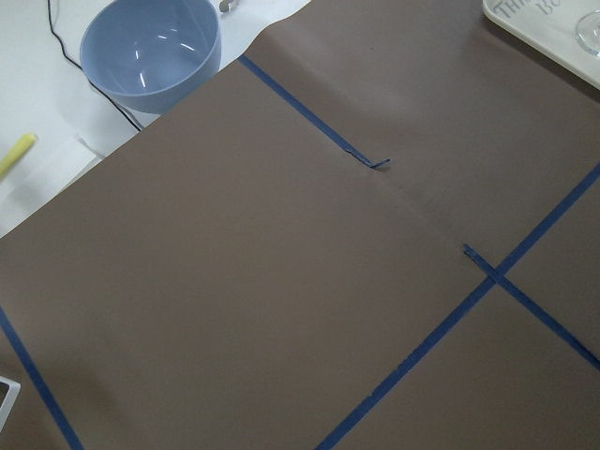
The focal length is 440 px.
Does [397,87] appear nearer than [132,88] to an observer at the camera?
Yes

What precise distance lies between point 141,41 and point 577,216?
23.98 inches

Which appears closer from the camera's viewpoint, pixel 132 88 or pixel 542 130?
pixel 542 130

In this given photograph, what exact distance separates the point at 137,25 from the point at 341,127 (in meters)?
0.360

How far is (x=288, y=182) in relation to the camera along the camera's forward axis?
48.2 cm

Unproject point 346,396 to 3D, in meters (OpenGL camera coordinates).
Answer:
(0.042, -0.153, -0.396)

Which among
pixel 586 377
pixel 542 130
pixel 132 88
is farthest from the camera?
pixel 132 88

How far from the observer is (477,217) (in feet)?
1.455

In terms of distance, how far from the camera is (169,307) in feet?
1.458

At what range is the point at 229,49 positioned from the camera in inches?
25.76

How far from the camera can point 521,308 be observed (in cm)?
40.7

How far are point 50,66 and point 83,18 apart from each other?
10.8cm

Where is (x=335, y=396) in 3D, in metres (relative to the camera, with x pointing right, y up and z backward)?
(0.032, -0.153, -0.397)

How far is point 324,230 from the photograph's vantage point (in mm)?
457

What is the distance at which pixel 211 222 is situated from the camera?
474 millimetres

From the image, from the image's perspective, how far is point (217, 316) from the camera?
17.16 inches

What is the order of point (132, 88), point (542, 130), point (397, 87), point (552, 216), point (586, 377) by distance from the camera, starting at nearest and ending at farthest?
point (586, 377)
point (552, 216)
point (542, 130)
point (397, 87)
point (132, 88)

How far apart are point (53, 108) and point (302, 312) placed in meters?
0.546

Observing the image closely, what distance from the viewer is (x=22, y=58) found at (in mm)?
737

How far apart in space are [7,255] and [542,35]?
2.193 ft

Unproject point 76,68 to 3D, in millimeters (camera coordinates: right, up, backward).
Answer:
(-369, 261, -717)

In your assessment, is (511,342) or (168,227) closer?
(511,342)

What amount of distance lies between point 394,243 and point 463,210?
0.080 meters
